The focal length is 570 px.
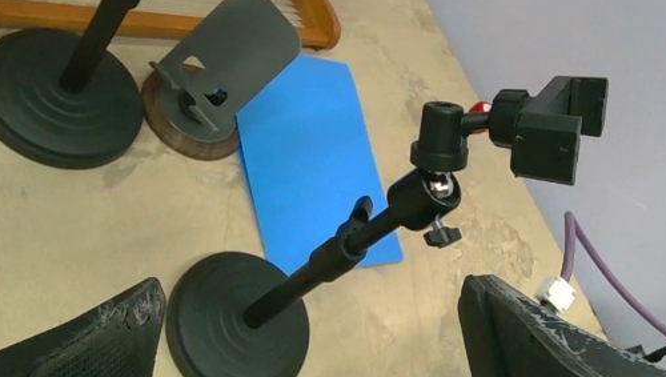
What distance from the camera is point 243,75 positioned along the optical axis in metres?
0.43

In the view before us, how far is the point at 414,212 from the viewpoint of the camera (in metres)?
0.27

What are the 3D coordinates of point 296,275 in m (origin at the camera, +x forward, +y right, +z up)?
(0.359, -0.023, -0.054)

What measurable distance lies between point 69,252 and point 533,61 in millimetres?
681

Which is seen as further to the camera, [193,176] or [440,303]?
[440,303]

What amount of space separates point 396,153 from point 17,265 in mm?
401

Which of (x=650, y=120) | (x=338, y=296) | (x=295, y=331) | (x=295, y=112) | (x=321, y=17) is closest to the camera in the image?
(x=295, y=331)

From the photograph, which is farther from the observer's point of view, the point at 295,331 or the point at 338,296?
the point at 338,296

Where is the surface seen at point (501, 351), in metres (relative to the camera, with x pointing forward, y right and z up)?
(0.128, 0.038, -0.037)

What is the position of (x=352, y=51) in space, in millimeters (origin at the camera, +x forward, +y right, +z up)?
(685, 24, 164)

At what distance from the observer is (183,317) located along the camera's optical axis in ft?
1.28

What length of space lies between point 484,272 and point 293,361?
30.1 centimetres

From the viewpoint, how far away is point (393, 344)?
51.3 cm

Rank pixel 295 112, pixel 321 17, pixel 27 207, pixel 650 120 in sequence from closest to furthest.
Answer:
pixel 27 207
pixel 295 112
pixel 321 17
pixel 650 120

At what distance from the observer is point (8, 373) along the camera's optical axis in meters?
0.09

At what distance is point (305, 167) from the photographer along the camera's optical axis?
0.54 meters

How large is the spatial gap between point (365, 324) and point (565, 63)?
0.51 meters

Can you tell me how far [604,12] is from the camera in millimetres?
747

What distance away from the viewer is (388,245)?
1.850 ft

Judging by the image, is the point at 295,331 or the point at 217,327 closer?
the point at 217,327

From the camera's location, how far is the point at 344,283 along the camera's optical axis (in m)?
0.51

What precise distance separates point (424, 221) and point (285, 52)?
20.6 cm

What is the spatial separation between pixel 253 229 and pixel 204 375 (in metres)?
0.13
